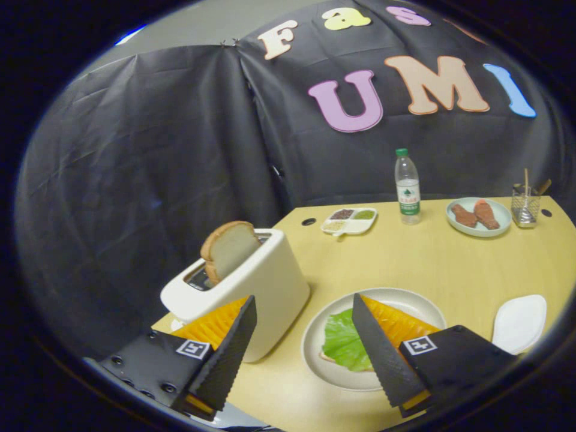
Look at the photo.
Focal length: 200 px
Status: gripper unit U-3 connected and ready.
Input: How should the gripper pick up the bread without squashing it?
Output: Grip it gently and lift straight up
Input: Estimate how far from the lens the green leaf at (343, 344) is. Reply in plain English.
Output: Along the camera's viewing axis, the green leaf at (343, 344) is 8.4 inches out.
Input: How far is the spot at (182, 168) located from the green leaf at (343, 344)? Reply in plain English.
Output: In the real scene, the spot at (182, 168) and the green leaf at (343, 344) are separated by 33.6 inches, point to point.
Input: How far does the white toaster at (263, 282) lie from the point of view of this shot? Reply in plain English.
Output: Judging by eye, the white toaster at (263, 282) is 9.8 inches from the camera.
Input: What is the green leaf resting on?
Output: The green leaf is on the round plate in front of the gripper.
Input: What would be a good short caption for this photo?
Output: Robot gripper preparing a sandwich
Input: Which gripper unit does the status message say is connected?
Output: The status message says gripper unit U-3 is connected.
